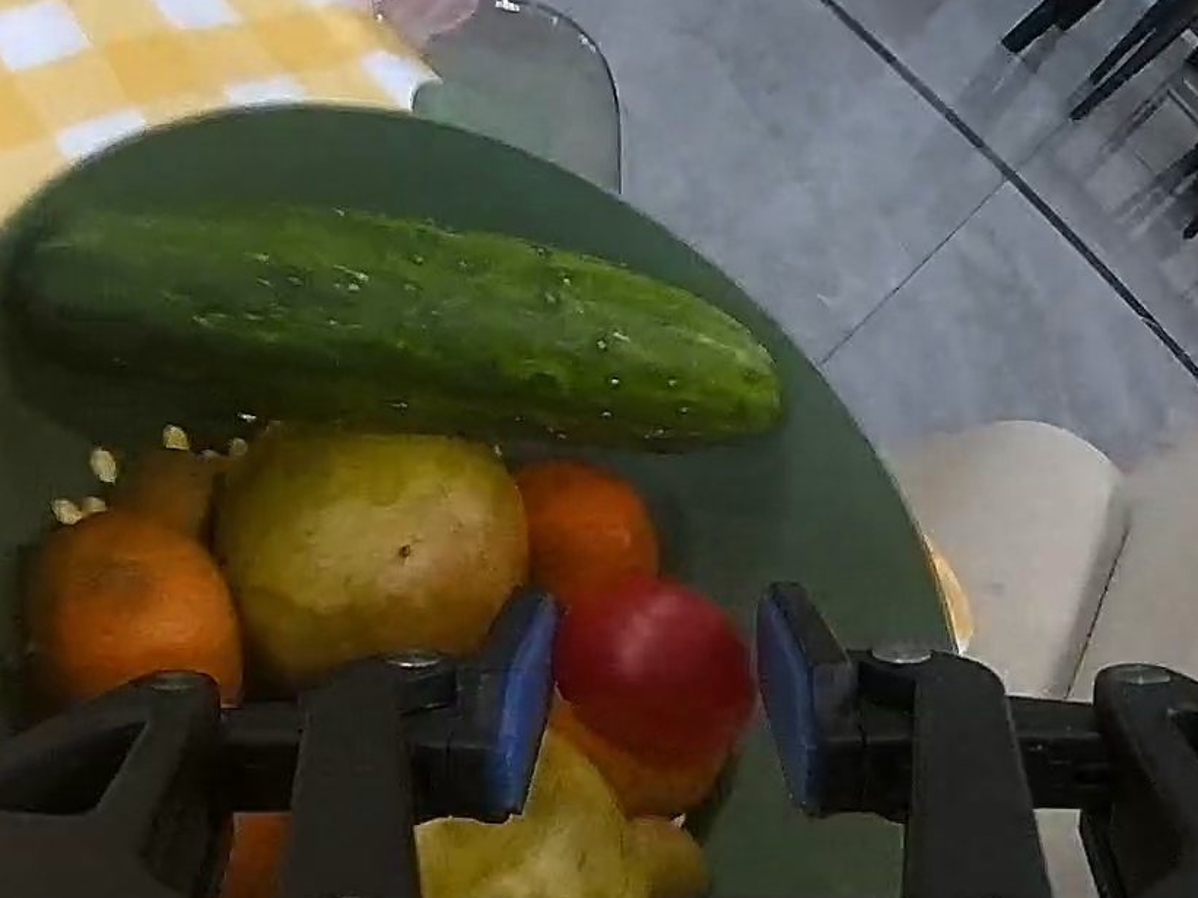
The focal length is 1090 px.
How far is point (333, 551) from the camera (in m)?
0.185
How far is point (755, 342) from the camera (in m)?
0.242
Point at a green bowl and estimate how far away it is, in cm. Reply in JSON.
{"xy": [5, 427], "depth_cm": 15.8}
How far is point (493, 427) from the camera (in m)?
0.207
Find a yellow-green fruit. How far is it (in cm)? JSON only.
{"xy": [353, 539], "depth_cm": 18.6}
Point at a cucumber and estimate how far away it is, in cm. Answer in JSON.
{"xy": [320, 316], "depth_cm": 17.4}
